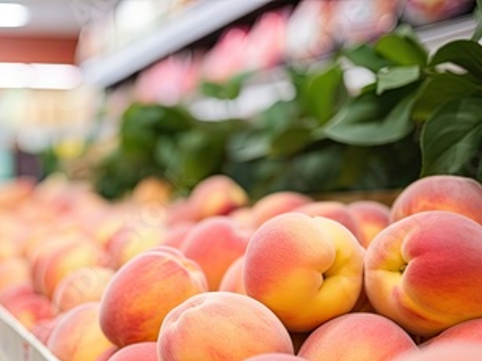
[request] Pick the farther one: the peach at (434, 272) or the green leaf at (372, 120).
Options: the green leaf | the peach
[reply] the green leaf
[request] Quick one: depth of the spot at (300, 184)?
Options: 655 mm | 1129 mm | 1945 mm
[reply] 1129 mm
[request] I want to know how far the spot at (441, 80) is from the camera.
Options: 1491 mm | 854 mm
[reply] 854 mm
